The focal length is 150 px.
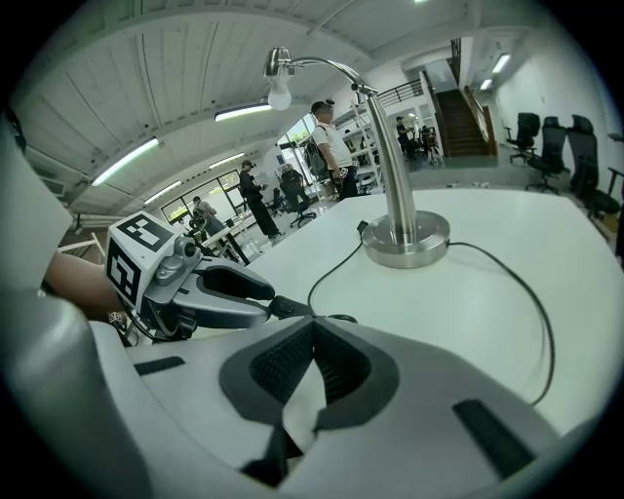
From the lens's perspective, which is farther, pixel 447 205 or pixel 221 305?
pixel 447 205

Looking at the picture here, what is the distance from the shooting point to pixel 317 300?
8.25 inches

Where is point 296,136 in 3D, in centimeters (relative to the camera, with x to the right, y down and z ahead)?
(-55.1, -349.0, 407.6)

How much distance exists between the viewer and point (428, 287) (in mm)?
150

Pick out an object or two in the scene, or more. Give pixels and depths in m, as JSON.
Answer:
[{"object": "switch", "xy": [287, 308], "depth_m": 0.166}]

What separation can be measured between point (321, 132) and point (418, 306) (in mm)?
1650

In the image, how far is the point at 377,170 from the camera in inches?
104.45

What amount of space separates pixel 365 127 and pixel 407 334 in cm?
347.7

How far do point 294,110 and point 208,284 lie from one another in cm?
452.4

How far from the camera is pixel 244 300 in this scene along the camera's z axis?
0.469 feet

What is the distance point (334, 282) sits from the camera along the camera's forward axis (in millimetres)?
229

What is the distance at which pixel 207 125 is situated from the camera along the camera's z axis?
6.603ft

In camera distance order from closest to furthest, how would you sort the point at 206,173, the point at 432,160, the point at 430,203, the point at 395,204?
the point at 395,204 → the point at 430,203 → the point at 432,160 → the point at 206,173

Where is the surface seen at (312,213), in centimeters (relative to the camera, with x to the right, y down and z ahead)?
(-3.6, -71.8, 326.4)

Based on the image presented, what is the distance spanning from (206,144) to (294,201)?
2.688 metres

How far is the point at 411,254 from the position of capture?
0.177 metres

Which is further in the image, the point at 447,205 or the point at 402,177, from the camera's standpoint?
the point at 447,205

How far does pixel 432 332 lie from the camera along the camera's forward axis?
107 millimetres
